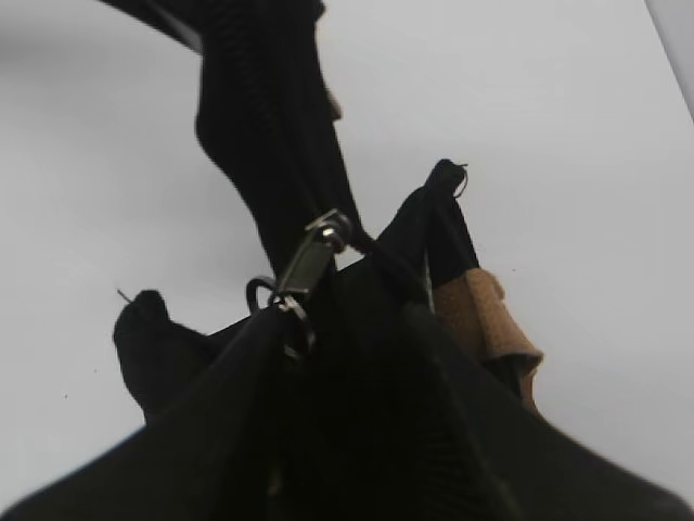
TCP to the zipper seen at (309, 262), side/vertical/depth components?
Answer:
7 millimetres left / 22 millimetres up / 1 millimetre forward.
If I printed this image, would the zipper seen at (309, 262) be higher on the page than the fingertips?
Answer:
Yes.
